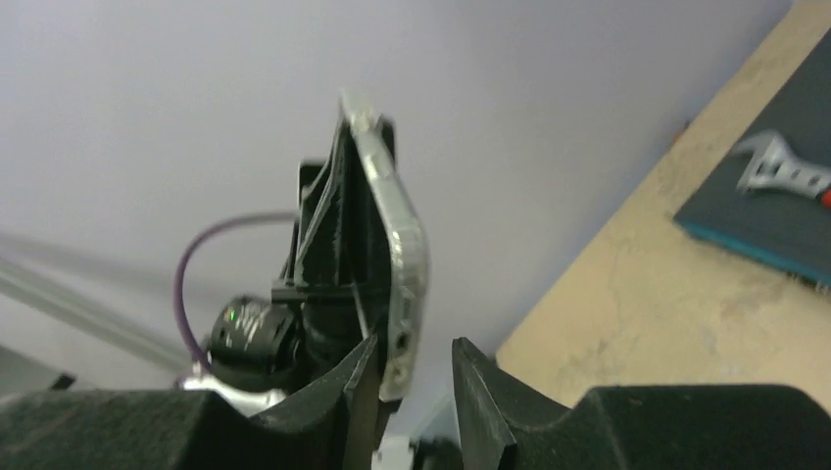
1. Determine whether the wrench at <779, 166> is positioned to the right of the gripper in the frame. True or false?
True
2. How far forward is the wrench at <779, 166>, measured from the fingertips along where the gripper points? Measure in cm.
23.8 centimeters
